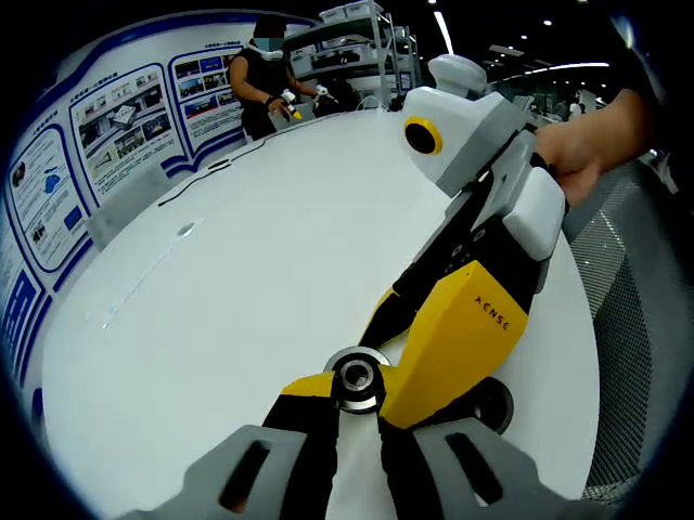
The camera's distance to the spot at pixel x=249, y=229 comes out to thirty centimetres.
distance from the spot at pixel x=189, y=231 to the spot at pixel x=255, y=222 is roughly sixteen centimetres
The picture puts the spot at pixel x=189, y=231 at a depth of thirty-four centimetres.
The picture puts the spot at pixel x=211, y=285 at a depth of twenty-two centimetres.
